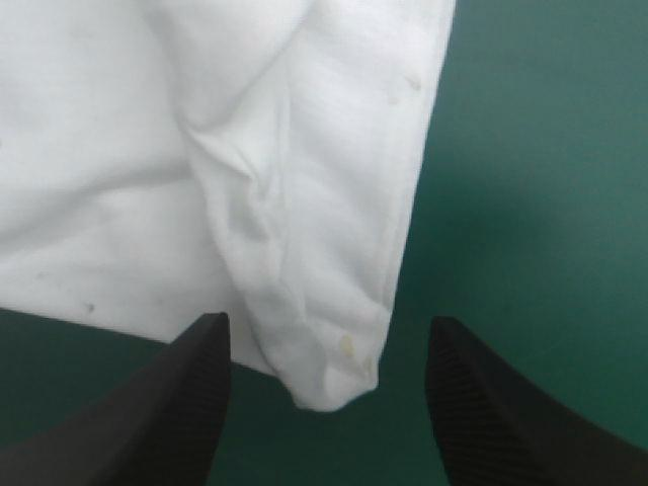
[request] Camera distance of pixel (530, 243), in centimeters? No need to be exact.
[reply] 13 cm
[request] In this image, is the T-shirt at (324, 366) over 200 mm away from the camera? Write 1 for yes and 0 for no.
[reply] 0
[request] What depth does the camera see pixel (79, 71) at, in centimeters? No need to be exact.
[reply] 12 cm
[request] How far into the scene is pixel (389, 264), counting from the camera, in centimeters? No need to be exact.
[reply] 13 cm
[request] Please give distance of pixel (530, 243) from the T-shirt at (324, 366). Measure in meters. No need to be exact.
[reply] 0.06 m
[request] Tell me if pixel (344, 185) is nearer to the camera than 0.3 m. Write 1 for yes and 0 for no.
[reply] 1
